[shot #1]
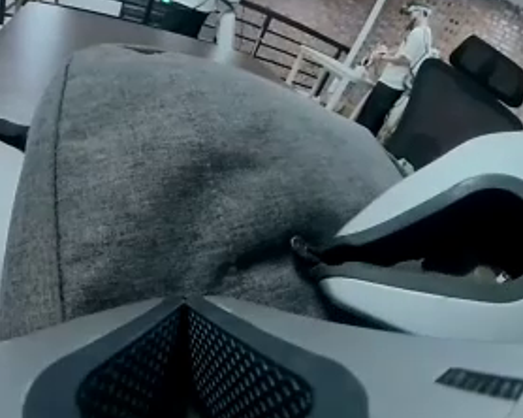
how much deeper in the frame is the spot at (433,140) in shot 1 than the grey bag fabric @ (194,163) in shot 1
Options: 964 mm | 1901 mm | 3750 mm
964 mm
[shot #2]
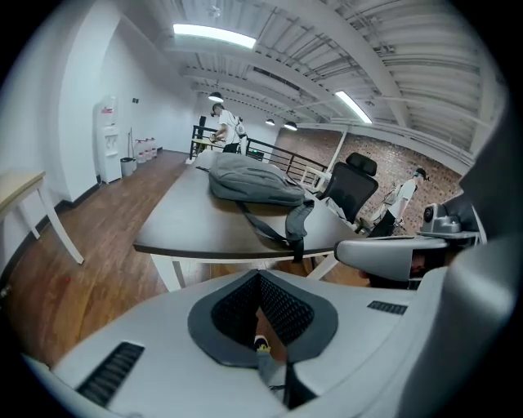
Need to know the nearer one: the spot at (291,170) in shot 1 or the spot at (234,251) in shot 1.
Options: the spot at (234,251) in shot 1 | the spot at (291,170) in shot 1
the spot at (234,251) in shot 1
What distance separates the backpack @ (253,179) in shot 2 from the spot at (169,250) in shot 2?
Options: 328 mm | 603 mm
328 mm
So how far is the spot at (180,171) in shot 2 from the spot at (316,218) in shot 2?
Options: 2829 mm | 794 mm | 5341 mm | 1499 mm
2829 mm
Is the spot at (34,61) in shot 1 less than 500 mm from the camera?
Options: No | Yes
Yes
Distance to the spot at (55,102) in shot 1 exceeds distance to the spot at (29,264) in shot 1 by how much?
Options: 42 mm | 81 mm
42 mm
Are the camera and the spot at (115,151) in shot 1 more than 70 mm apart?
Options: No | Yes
Yes
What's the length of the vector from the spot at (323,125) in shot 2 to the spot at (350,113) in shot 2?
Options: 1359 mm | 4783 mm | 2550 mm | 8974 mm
1359 mm
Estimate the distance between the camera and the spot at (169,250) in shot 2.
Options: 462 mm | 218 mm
218 mm
